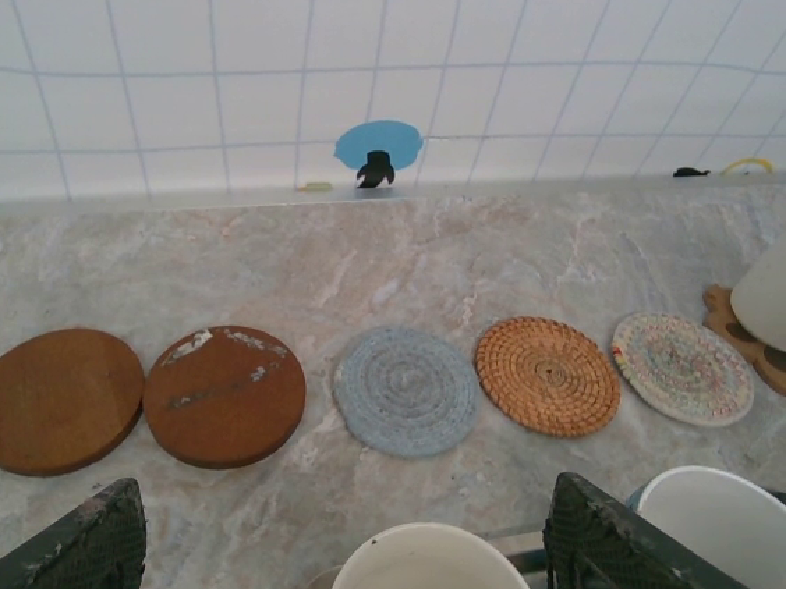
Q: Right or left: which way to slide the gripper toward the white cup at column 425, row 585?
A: right
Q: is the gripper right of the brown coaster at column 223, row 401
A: yep
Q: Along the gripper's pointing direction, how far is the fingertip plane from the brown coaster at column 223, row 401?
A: around 22.7 cm
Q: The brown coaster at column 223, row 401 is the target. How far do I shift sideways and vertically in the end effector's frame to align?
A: left 7.9 cm, down 14.4 cm
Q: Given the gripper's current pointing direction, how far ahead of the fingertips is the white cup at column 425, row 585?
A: around 9.8 cm
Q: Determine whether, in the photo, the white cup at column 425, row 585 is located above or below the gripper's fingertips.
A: below
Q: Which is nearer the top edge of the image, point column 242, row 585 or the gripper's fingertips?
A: the gripper's fingertips
